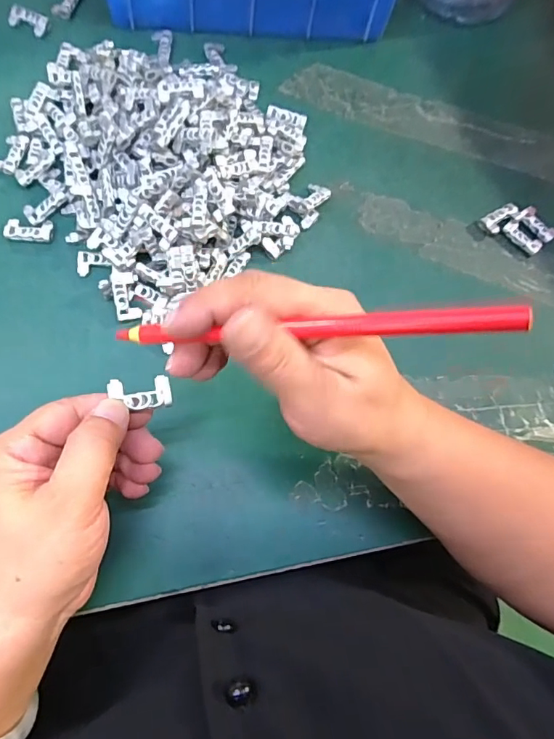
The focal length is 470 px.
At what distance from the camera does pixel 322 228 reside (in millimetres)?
351

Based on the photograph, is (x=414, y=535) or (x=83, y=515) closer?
(x=83, y=515)

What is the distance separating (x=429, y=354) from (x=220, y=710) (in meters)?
0.241

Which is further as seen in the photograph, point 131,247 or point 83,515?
point 131,247

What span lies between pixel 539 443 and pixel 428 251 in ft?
0.502

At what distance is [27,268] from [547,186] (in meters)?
0.392

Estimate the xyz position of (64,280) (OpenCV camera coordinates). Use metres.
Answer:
(-0.143, -0.059, 0.315)

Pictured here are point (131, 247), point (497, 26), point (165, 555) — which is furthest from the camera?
point (497, 26)

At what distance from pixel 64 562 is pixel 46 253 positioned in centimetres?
21.8

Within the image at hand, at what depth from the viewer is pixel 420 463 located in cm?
22.3

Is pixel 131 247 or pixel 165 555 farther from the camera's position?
pixel 131 247

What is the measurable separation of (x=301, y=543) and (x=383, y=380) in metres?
0.132

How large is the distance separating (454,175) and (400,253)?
0.085 meters

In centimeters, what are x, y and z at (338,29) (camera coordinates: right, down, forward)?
(4.8, -27.0, 39.8)

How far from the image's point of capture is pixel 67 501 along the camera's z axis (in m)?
0.187

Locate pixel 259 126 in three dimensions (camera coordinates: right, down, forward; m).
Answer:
(-0.013, -0.175, 0.354)

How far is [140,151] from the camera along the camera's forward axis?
1.058 ft

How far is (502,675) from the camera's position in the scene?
0.190m

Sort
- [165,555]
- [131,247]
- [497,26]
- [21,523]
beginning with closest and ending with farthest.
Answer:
1. [21,523]
2. [165,555]
3. [131,247]
4. [497,26]

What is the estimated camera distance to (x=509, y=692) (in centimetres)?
18.0

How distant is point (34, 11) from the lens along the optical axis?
373 mm

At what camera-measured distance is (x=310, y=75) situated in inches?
15.65

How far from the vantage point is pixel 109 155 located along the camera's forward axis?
0.324m
